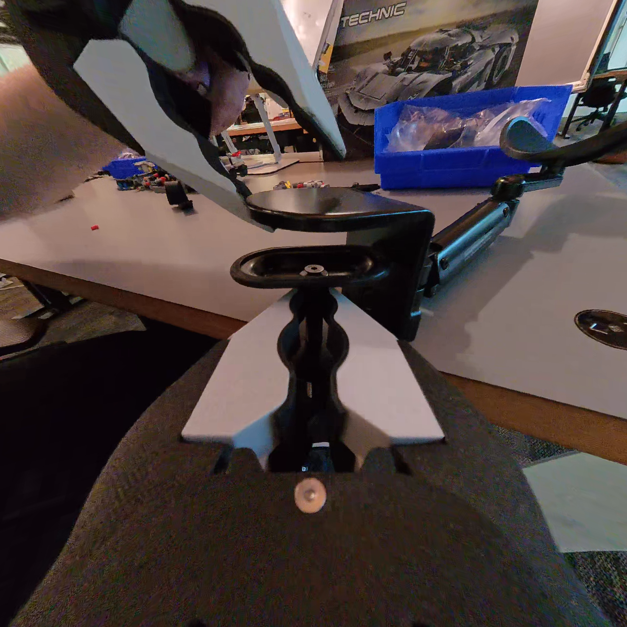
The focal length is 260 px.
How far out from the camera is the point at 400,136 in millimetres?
392

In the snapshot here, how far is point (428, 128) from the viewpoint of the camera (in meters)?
0.511

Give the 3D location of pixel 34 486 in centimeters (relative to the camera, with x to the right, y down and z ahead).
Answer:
(-23.2, 14.4, 21.9)

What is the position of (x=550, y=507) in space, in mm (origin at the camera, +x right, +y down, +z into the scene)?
(311, 256, 346)

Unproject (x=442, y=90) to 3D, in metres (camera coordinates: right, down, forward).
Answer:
(0.254, -0.440, 0.519)

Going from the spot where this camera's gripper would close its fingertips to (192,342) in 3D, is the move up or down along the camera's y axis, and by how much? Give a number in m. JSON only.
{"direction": "down", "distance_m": 0.059}

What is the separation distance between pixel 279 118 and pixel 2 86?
2441 millimetres

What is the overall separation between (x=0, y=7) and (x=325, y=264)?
165 millimetres

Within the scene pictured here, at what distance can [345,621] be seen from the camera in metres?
0.036

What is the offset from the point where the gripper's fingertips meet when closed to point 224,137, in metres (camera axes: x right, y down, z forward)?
(-0.237, -0.451, 0.544)

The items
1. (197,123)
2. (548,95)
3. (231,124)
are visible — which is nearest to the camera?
(197,123)

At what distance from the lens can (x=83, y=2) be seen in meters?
0.103

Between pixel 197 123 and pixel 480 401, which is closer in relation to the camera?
pixel 480 401

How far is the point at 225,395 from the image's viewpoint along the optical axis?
0.073m

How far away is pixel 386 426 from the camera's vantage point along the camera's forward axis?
0.066 metres

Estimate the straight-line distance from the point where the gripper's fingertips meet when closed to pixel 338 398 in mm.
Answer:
88

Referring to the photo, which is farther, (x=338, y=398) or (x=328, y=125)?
(x=328, y=125)

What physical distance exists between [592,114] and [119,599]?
6.333 meters

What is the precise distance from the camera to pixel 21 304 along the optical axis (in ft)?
6.052

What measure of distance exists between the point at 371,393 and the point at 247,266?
7.9 cm

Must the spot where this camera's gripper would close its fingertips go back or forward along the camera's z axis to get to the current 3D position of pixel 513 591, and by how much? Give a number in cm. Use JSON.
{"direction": "back", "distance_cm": 11.3}

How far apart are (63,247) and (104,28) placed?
1.180ft

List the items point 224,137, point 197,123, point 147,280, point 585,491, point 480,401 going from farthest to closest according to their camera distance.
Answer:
point 224,137, point 585,491, point 147,280, point 197,123, point 480,401

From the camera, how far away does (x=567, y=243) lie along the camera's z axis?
22.7 centimetres

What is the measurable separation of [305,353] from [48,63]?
166mm

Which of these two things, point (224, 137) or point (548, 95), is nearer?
point (548, 95)

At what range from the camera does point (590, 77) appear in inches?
21.83
